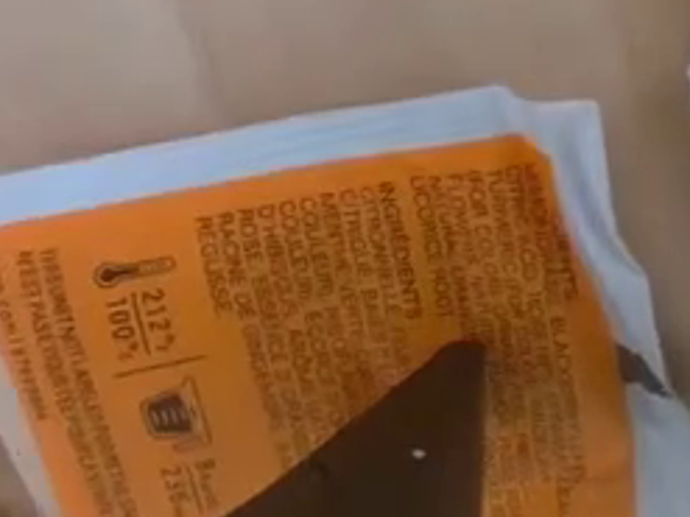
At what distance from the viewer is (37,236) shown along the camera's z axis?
11.9 cm

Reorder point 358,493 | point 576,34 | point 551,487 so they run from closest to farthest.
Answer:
1. point 358,493
2. point 576,34
3. point 551,487

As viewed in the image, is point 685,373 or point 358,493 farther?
point 685,373

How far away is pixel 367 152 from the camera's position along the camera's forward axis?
10.3 cm

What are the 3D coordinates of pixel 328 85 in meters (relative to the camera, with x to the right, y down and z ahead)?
(-0.001, -0.019, 0.102)

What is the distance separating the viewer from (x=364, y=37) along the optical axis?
0.10 meters

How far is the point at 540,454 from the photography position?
112 millimetres

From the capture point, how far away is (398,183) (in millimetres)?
103

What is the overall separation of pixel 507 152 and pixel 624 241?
0.02 meters

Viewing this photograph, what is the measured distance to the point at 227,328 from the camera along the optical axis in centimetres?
11.7

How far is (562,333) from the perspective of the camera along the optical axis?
0.345 feet

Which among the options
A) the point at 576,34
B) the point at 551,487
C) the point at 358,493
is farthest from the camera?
the point at 551,487

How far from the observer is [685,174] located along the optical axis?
0.09m

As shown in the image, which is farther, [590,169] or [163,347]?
[163,347]

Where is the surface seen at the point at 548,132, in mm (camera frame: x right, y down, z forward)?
(22, -14, 97)

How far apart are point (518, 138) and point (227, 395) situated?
0.05m

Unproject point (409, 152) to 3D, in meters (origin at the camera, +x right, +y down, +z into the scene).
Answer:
(0.007, -0.012, 0.102)

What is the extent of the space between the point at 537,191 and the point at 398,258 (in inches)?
0.73

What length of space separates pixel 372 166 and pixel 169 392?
4.2 cm

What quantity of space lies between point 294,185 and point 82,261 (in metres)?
0.03

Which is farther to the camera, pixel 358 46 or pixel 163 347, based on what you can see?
pixel 163 347

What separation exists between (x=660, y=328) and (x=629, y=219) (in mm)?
14

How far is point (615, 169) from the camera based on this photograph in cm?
9.6
